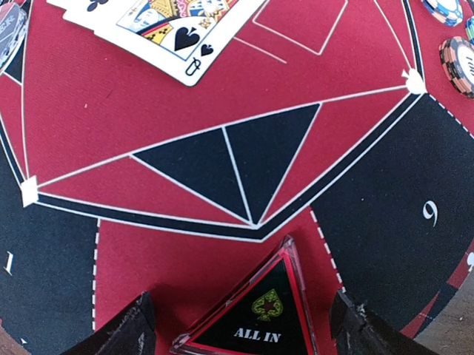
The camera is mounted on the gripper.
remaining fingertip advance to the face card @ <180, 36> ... 50 millimetres
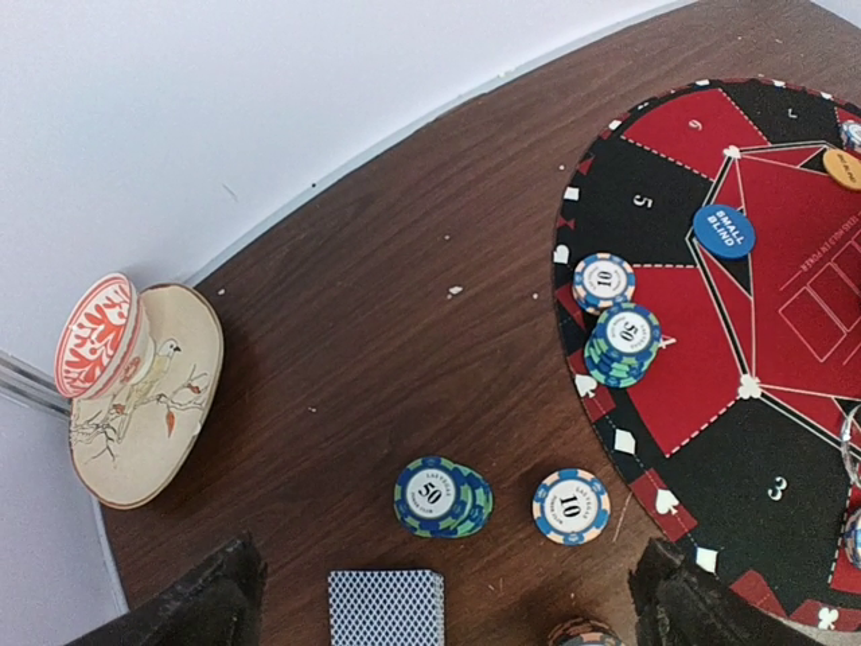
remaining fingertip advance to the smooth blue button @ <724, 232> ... 219 millimetres
